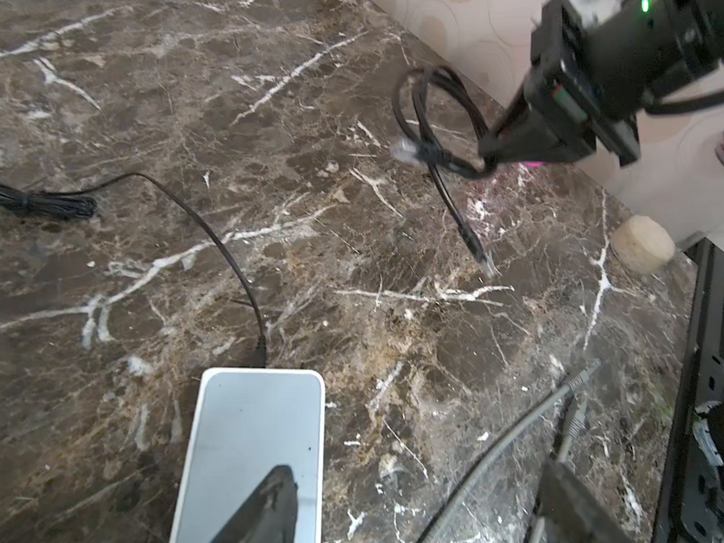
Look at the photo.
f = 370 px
How far does the camera sit from the point at 484,381? Round it.

Approximately 29 cm.

How far does the camera sit from the point at 38,132? Round it.

Approximately 32 cm.

How far does the camera sit from the point at 225,504? Round it.

Approximately 20 cm.

How far does the camera sit from the point at 69,334? Round it.

Approximately 25 cm.

How far does the camera sit from the point at 607,248? Round it.

Approximately 41 cm.

